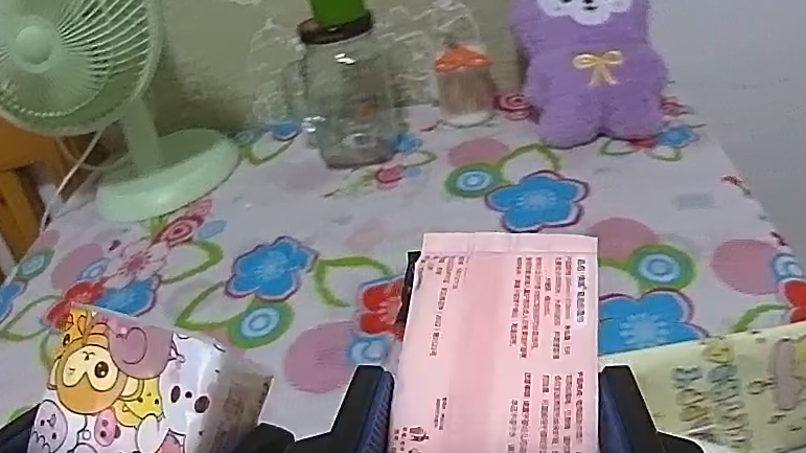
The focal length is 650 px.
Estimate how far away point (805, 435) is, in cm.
27.0
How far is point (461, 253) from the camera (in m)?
0.139
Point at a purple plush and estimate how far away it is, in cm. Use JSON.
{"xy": [580, 3], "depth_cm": 58.6}
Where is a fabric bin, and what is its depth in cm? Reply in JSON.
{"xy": [772, 390], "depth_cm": 25.4}
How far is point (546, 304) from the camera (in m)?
0.127
